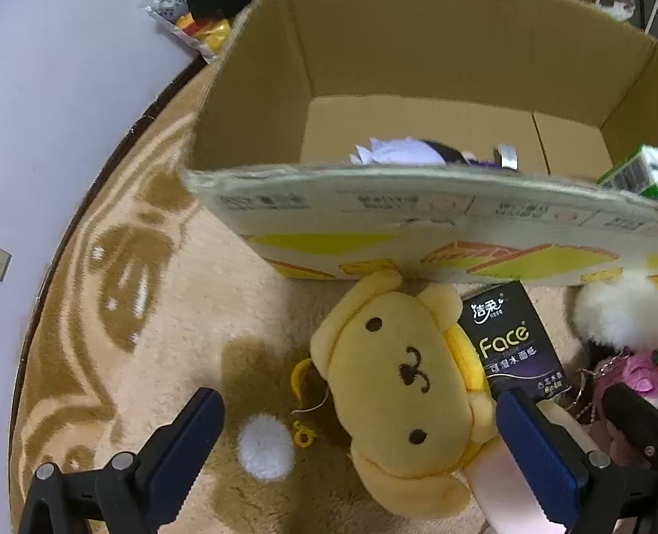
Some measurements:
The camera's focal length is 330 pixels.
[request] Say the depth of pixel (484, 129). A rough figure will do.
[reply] The depth at pixel (484, 129) is 8 inches.
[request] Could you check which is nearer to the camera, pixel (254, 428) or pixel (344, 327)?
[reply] In the depth comparison of pixel (254, 428) and pixel (344, 327), the closer one is pixel (344, 327).
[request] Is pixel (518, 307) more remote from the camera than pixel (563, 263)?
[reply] yes
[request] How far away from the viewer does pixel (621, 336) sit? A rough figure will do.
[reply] In camera coordinates, pixel (621, 336) has a depth of 4 inches.
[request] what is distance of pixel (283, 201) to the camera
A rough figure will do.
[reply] Judging by eye, pixel (283, 201) is 4 inches from the camera.
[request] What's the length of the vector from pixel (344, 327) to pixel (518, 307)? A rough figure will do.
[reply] Taking depth into account, pixel (344, 327) and pixel (518, 307) are 3 inches apart.
